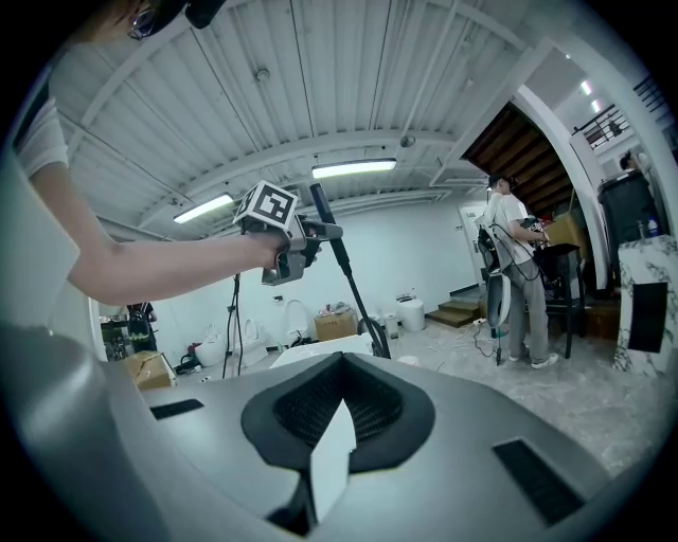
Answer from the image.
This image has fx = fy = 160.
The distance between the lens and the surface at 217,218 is 3.4m.
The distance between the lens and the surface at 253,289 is 3.8m.
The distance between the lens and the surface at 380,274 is 3.8m.
